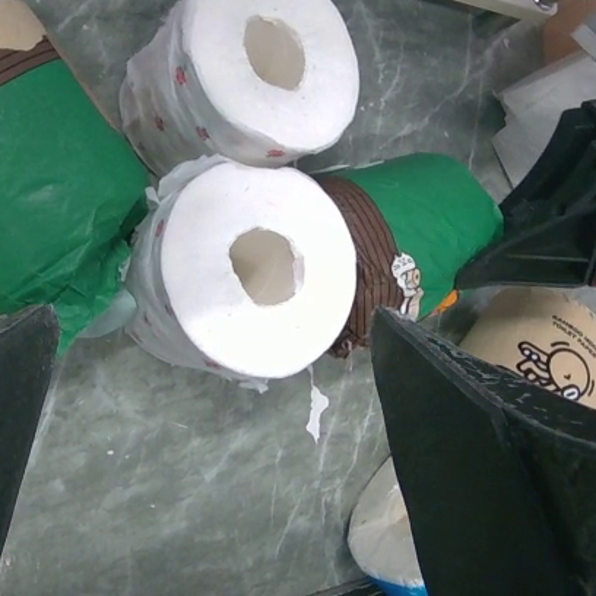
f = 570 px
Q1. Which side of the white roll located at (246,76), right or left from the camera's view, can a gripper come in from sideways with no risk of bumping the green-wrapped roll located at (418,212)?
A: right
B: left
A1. B: left

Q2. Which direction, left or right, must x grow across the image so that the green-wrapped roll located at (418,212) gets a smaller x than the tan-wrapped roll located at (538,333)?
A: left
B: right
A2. B: right

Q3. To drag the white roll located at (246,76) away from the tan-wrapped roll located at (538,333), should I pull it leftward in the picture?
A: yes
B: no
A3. A: yes

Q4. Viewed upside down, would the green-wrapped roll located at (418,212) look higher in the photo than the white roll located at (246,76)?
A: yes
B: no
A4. A: yes

